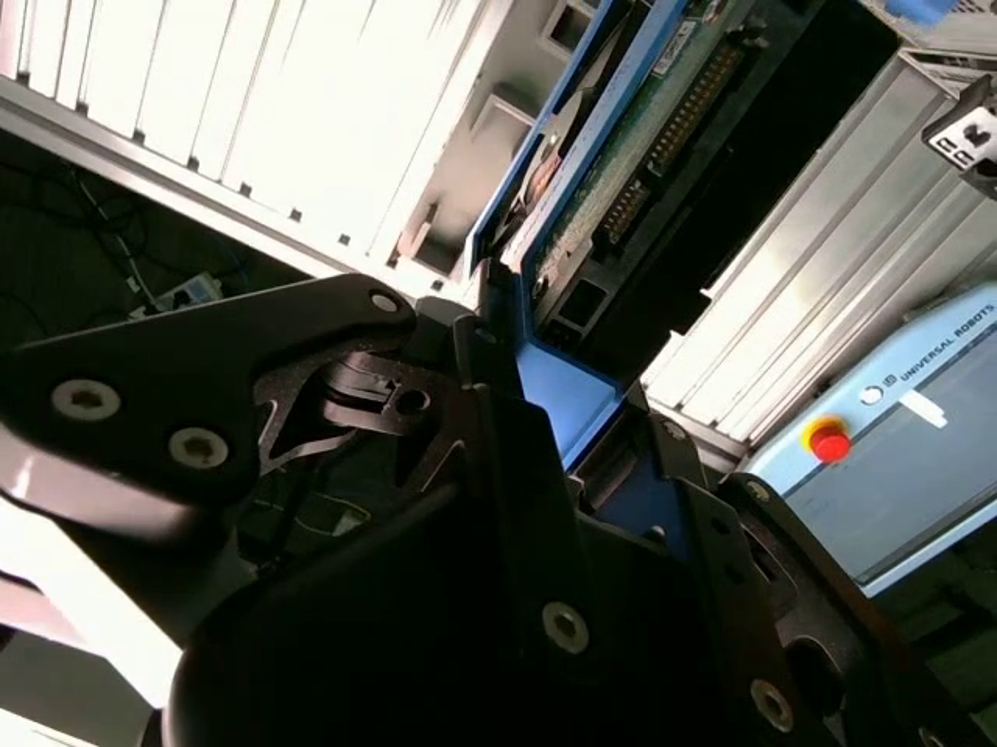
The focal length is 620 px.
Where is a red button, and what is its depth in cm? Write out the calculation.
Position in the image: (829, 442)
Opposite edges: (816, 430), (844, 458)
Span in pixels = √((844 - 816)² + (458 - 430)²) = 40 px
Real span ≈ 3.1 cm
Distance = focal length · real span / span in pixels = 620 · 3.1 / 40 = 48.0 cm
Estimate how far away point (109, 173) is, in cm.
44.8
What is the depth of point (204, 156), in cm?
44.4
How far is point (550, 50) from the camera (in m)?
0.38
